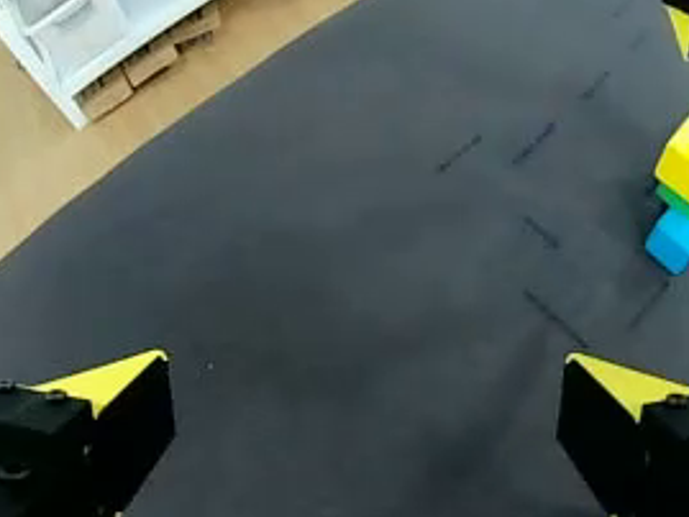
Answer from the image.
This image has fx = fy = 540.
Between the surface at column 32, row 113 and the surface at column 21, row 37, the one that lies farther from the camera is the surface at column 32, row 113.
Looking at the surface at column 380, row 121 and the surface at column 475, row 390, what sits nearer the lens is the surface at column 475, row 390.
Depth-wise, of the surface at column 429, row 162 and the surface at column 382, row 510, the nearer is the surface at column 382, row 510.
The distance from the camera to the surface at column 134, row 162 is 41 cm.
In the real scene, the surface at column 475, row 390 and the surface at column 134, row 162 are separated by 31 cm, point to point.
